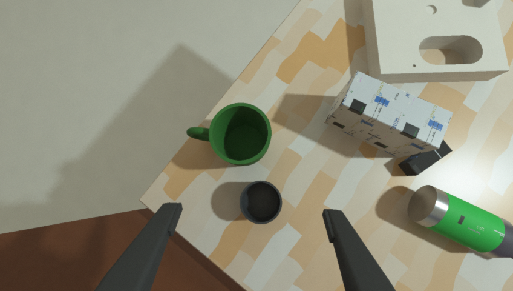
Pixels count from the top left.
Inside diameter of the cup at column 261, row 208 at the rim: 5.0 cm
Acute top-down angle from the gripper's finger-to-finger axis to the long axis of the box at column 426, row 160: 35°
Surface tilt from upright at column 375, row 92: 90°
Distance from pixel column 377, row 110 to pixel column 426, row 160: 12.2 cm
